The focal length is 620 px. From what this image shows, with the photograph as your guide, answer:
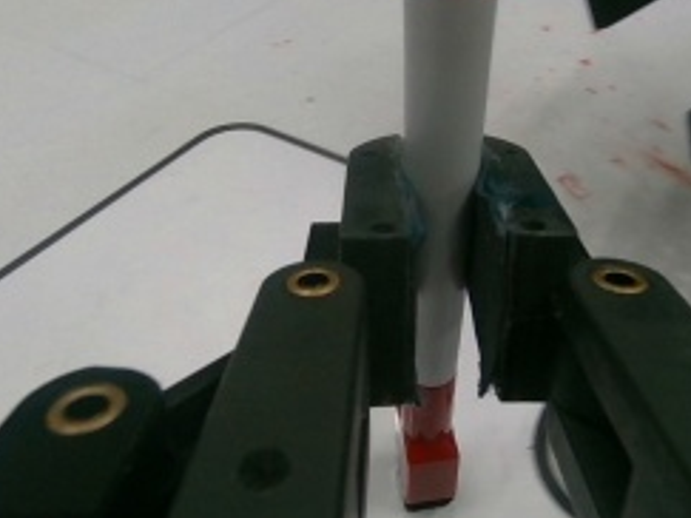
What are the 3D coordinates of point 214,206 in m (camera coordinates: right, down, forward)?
(-0.044, -0.018, 0.217)

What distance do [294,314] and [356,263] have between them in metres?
0.012

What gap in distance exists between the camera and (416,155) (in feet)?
0.285

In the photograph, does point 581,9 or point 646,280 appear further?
point 581,9

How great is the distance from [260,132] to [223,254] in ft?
0.226

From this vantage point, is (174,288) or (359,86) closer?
(174,288)

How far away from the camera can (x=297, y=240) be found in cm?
20.4

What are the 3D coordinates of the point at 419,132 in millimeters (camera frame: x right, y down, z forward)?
(10, -18, 85)

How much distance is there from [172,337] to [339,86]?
5.90 inches

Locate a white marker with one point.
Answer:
(445, 89)

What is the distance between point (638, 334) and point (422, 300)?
0.043 m

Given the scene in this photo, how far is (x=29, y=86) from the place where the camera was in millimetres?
281

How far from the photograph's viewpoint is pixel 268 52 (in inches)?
11.92

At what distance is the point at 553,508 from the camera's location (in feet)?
0.460

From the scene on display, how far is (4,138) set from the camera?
253mm

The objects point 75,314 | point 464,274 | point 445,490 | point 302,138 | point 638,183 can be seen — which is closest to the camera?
point 464,274

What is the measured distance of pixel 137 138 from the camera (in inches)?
9.94

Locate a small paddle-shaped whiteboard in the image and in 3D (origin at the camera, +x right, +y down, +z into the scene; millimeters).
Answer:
(126, 274), at (-66, 4, 195)

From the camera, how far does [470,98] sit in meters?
0.081
